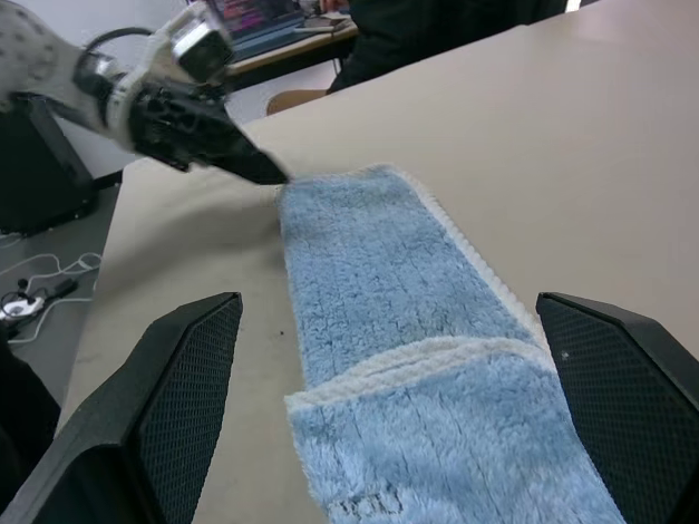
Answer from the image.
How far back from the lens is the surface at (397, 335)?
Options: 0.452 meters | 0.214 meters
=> 0.214 meters
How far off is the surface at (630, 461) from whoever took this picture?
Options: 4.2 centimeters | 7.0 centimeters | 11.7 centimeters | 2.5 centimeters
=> 7.0 centimeters
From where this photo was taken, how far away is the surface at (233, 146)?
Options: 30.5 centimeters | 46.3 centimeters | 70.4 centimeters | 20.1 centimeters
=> 30.5 centimeters
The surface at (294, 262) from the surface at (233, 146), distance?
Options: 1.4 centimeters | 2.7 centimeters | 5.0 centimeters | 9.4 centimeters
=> 9.4 centimeters
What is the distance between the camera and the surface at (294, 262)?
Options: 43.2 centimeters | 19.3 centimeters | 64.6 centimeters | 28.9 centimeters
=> 28.9 centimeters
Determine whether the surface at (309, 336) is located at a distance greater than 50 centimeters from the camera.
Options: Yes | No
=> No
